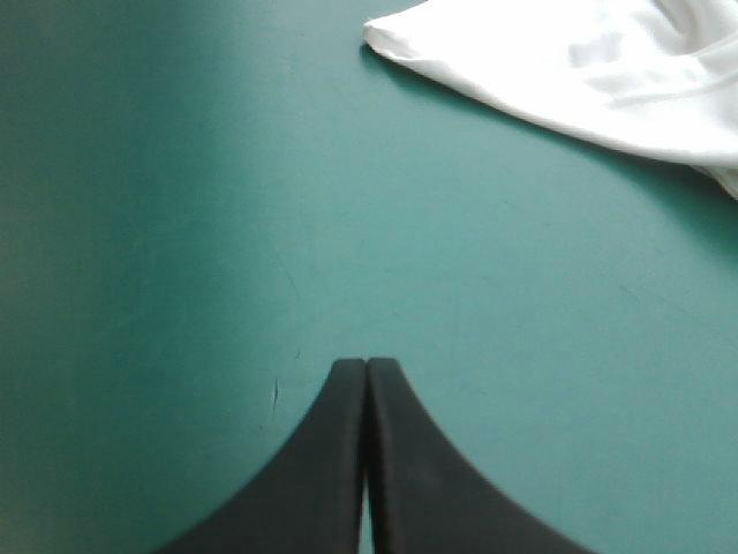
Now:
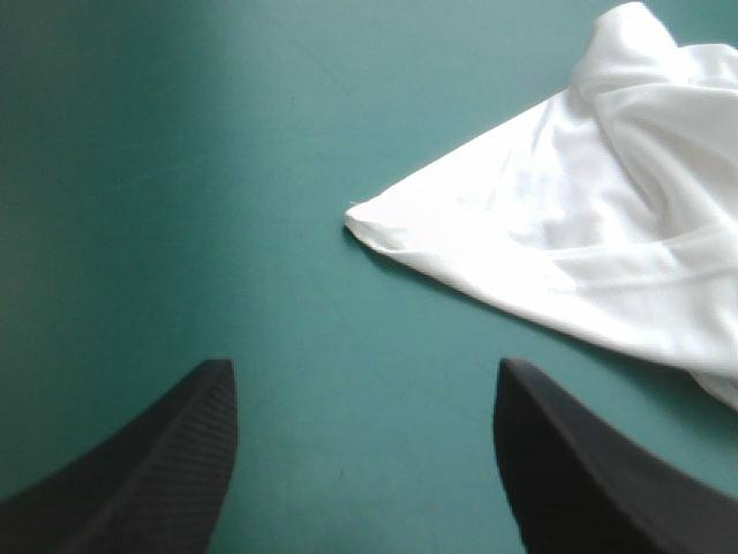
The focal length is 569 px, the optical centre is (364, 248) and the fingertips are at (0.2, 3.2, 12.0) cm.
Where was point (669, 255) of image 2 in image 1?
[697, 64]
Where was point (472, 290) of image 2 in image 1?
[488, 98]
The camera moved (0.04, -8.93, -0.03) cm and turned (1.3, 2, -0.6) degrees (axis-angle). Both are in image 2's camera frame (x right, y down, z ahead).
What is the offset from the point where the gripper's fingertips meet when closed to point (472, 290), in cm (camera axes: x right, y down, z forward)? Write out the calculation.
In image 1: (488, 98)
Lens distortion: small
With the camera's turn undone = (488, 98) rotated by (-1.3, -2, 0.6) degrees = (468, 114)
Shift in y = 114 - 290 = -176 px
Pixels from centre = 114 - 248 = -134 px
Depth = (focal length * move down - pixels from centre * move ahead) / shift = (569 * (-8.93) - (-134) * (-0.03)) / (-176) = (-5081.17 - 4.02) / (-176) = -5085.19 / (-176) = 28.9 cm
Right of the camera = (x - centre x) * depth / focal length = (472 - 364) * 28.9 / 569 = 5.5 cm
Down from the camera = (y - centre y) * depth / focal length = (290 - 248) * 28.9 / 569 = 2.1 cm
Offset = (right, down, depth) - fingertips = (5.5, 2.1, 28.9) - (0.2, 3.2, 12.0) = (5.3, -1.1, 16.9) cm
Between the fingers? no
